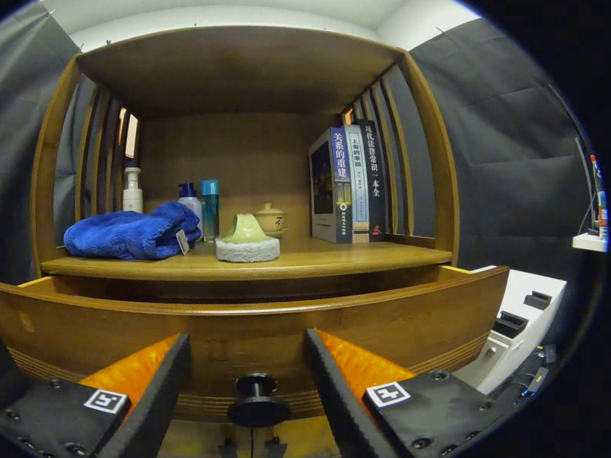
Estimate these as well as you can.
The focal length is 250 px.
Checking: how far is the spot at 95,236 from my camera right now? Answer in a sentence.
The camera is separated from the spot at 95,236 by 0.236 meters.
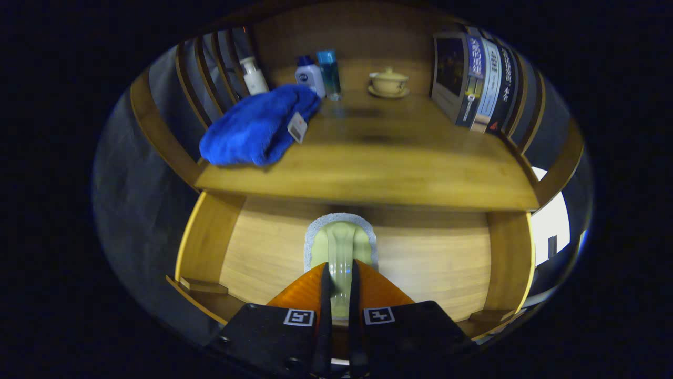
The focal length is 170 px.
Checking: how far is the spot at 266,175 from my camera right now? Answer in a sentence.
The camera is separated from the spot at 266,175 by 0.218 meters.
